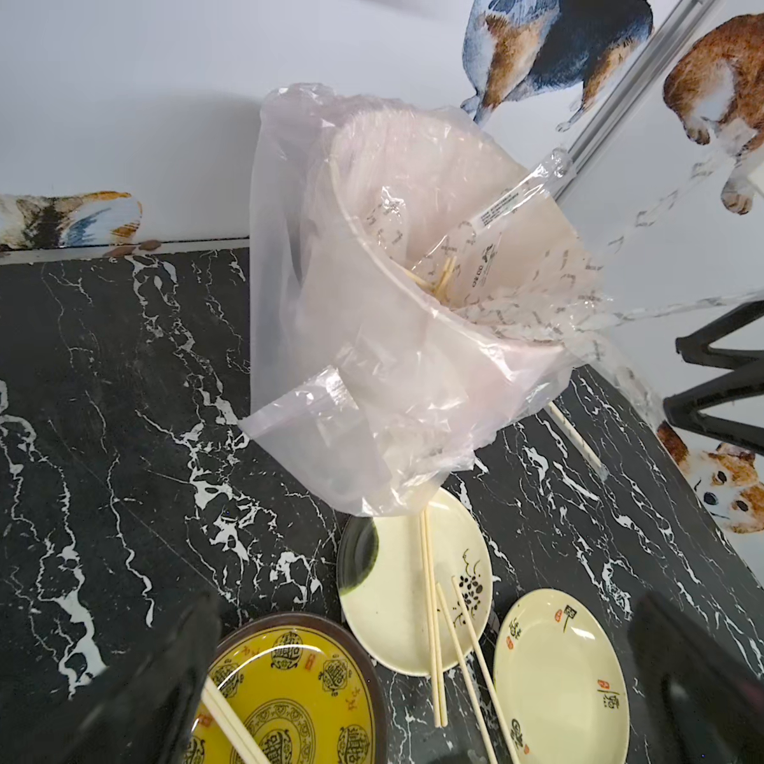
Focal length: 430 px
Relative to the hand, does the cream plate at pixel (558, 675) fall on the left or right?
Right.
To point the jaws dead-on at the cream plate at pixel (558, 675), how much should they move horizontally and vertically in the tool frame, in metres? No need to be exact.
Right 0.12 metres; down 0.33 metres.
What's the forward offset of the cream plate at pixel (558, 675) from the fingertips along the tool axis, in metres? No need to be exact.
Approximately 0.17 metres.
